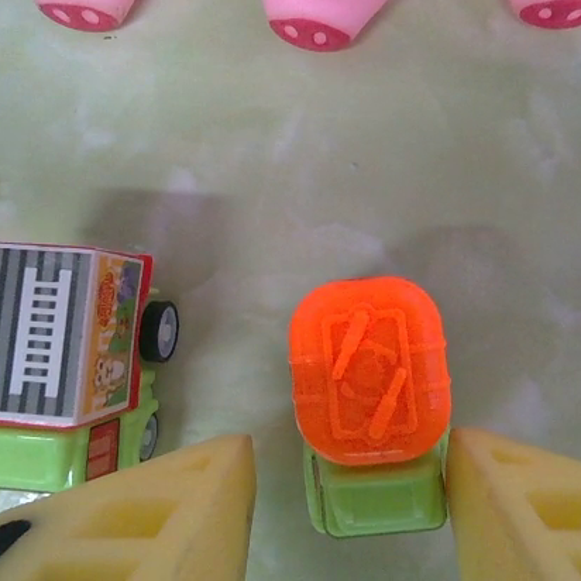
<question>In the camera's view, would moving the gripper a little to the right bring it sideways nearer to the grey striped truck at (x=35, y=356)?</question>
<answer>No</answer>
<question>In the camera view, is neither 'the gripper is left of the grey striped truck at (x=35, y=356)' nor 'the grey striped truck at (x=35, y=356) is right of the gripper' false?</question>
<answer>No</answer>
